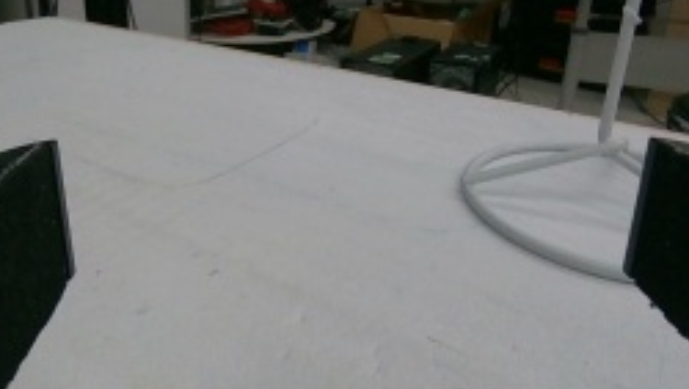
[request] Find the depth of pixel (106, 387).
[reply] 7.0 inches
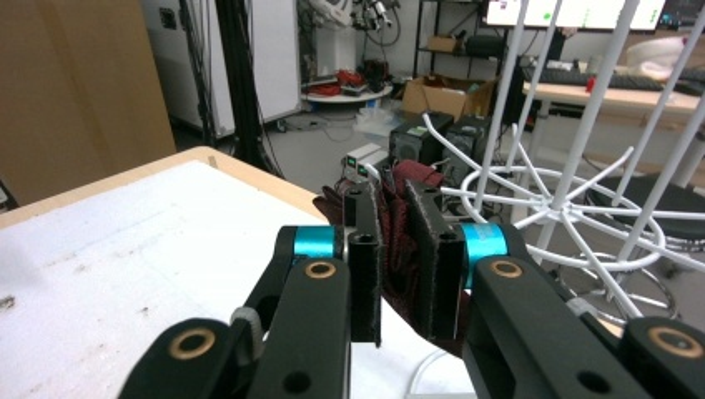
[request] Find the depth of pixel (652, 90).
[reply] 47.1 inches
